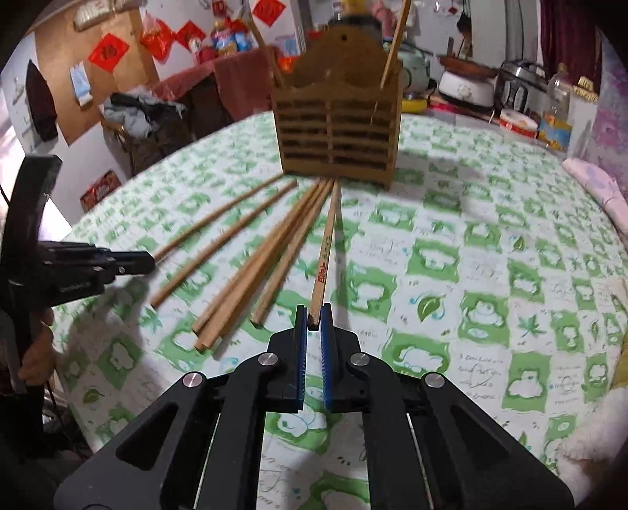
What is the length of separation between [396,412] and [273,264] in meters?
0.158

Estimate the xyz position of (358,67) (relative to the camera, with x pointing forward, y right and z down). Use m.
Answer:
(0.223, 0.052, -0.219)

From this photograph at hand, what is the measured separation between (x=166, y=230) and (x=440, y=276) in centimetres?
28.3

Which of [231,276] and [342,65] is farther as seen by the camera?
[342,65]

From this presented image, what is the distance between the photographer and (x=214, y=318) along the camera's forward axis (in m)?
0.153

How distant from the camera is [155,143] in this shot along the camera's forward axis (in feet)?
4.996

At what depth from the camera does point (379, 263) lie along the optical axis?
7.30 inches

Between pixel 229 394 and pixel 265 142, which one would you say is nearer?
pixel 229 394

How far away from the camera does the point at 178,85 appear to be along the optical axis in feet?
4.392

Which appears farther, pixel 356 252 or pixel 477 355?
pixel 356 252

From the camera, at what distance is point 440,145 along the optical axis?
0.359 metres

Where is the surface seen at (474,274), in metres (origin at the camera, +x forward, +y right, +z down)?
(0.165, 0.130, 0.019)

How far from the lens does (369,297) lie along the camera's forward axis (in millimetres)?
164

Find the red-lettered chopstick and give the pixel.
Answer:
(325, 258)

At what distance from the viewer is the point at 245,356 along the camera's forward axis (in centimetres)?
13.9

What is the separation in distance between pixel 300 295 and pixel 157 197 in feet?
0.958

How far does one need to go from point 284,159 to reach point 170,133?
6.341ft

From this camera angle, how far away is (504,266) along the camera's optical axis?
16.4 centimetres
